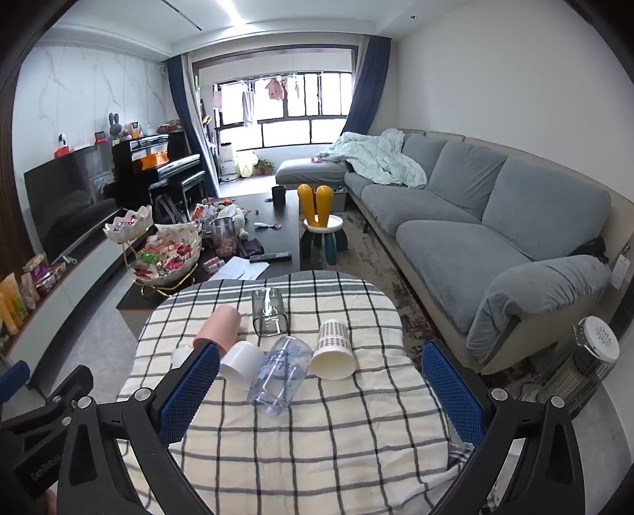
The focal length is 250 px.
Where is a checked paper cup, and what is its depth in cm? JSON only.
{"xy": [333, 358], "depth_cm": 36.0}
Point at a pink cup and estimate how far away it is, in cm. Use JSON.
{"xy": [221, 328], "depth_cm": 40.6}
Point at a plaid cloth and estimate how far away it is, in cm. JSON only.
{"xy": [361, 442], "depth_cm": 28.7}
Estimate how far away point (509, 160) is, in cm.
97.9
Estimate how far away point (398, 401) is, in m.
0.339
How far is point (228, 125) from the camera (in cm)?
371.4
